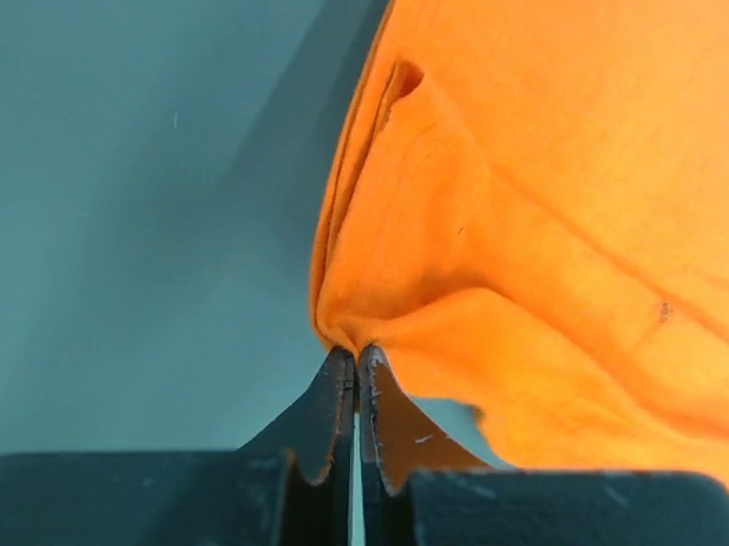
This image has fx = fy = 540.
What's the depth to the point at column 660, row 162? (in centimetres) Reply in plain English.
Looks like 23.8 centimetres.

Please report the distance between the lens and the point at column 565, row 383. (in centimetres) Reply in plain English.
23.9 centimetres from the camera.

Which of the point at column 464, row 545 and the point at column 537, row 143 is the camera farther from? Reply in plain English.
the point at column 537, row 143

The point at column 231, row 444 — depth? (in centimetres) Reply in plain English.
I'd estimate 22.2 centimetres.

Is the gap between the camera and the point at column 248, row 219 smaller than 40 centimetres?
Yes.

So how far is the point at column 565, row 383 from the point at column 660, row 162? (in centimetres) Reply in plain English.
~10.6 centimetres

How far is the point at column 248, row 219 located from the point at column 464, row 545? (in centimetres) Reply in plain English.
Around 18.5 centimetres, point to point.

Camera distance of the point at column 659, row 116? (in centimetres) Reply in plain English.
Close to 23.4 centimetres.

